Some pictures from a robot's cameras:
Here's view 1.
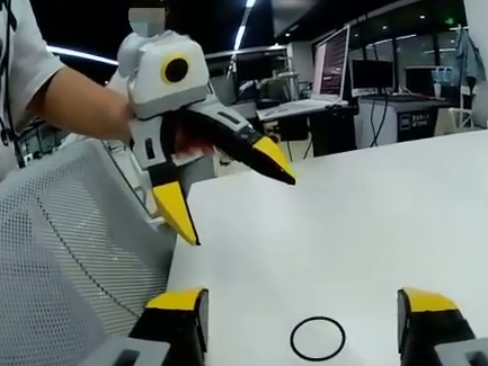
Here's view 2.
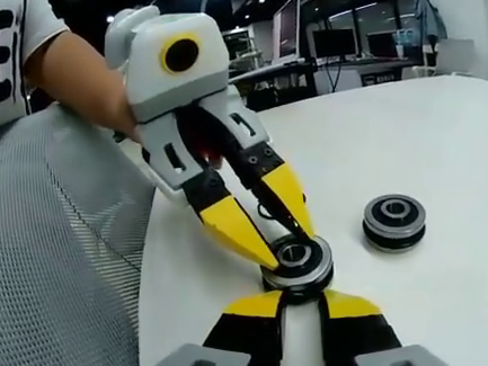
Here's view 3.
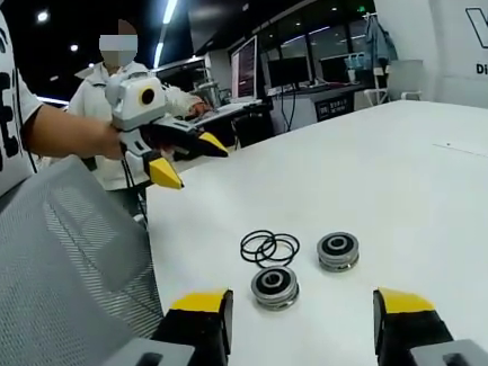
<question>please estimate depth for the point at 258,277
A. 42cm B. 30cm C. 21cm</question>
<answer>C. 21cm</answer>
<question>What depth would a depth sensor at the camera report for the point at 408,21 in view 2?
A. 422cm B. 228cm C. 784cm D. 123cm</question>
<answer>B. 228cm</answer>
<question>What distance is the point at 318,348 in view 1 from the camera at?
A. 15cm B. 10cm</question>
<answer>A. 15cm</answer>
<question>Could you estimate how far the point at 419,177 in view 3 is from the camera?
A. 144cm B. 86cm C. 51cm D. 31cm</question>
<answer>D. 31cm</answer>
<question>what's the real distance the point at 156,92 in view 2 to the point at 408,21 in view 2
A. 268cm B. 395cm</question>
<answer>B. 395cm</answer>
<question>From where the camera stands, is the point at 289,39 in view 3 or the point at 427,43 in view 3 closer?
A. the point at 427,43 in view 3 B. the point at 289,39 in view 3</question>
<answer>A. the point at 427,43 in view 3</answer>
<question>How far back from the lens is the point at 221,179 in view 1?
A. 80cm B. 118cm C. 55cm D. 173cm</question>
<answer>C. 55cm</answer>
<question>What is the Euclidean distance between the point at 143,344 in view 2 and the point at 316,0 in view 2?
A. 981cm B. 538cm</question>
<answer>B. 538cm</answer>
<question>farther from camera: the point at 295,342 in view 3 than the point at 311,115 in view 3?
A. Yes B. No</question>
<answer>B. No</answer>
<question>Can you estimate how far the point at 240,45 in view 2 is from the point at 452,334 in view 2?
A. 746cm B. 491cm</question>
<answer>B. 491cm</answer>
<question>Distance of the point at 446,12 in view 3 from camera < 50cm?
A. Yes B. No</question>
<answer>B. No</answer>
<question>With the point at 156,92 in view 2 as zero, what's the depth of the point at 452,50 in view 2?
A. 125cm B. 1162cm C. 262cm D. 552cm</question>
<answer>A. 125cm</answer>
